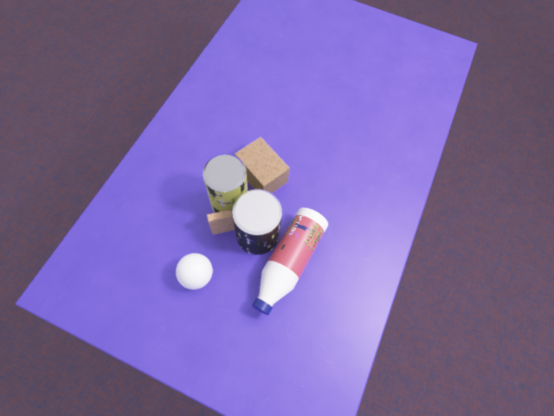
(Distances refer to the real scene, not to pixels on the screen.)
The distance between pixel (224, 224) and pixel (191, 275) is 101mm.
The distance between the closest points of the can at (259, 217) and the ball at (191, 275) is 58mm.
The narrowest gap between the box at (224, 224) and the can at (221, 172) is 6mm.
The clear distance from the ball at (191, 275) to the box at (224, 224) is 47mm.
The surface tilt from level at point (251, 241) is 90°.
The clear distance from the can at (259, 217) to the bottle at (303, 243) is 6mm.
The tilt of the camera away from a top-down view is 24°.
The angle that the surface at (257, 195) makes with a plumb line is 87°.
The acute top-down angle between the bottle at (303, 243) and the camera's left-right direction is 60°.
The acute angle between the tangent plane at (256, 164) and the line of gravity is 90°.
